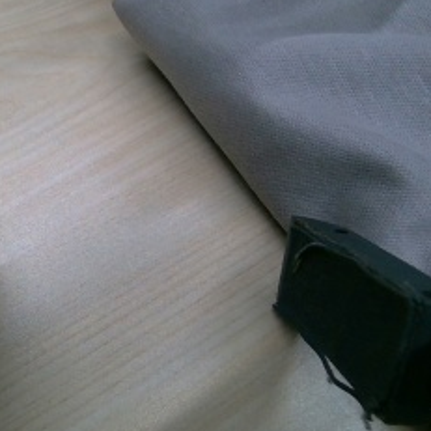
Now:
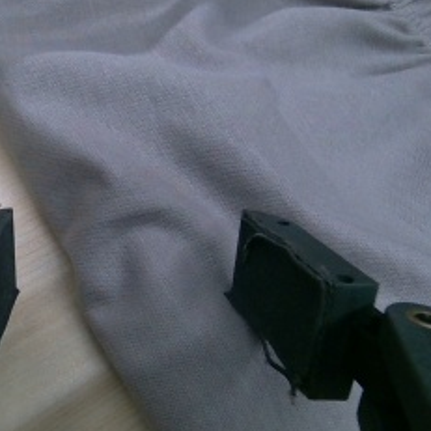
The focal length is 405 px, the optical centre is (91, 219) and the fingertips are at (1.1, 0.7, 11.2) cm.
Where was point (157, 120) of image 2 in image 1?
out of view
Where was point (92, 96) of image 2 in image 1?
[346, 82]
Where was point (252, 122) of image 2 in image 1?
out of view
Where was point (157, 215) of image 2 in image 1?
out of view
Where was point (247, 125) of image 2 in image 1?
out of view
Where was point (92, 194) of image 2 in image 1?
[373, 197]
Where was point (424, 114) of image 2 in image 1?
out of view
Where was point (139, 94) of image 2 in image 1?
[408, 74]
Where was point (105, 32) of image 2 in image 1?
[323, 14]
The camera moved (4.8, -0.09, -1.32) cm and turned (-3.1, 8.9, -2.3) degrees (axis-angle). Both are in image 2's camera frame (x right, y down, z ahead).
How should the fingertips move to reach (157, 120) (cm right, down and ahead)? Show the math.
In image 1: out of view, so can't triangulate
Estimated depth: about 11.7 cm
Right of the camera = (x - centre x) * depth / focal length = (157 - 91) * 11.7 / 405 = 1.9 cm
Down from the camera = (y - centre y) * depth / focal length = (120 - 219) * 11.7 / 405 = -2.9 cm
From the fingertips = (right, down, depth) - fingertips = (1.9, -2.9, 11.7) - (1.1, 0.7, 11.2) = (0.8, -3.6, 0.5) cm
Is that point where the fingertips would close? no
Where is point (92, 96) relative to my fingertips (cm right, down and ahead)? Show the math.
In image 1: (346, 82)
Lens distortion: small
With the camera's turn undone = (346, 82) rotated by (3.1, -8.9, 2.3) degrees = (274, 78)
Shift in x = 274 - 92 = 182 px
Pixels from centre = 274 - 91 = 183 px
Depth = (focal length * move right - pixels from centre * move ahead) / shift = (405 * 4.8 - 183 * (-1.32)) / 182 = (1944 - (-241.56)) / 182 = 2185.56 / 182 = 12.0 cm
Right of the camera = (x - centre x) * depth / focal length = (92 - 91) * 12.0 / 405 = 0.0 cm
Down from the camera = (y - centre y) * depth / focal length = (96 - 219) * 12.0 / 405 = -3.6 cm
From the fingertips = (right, down, depth) - fingertips = (0.0, -3.6, 12.0) - (1.1, 0.7, 11.2) = (-1.1, -4.3, 0.8) cm
Is that point where the fingertips would close? no
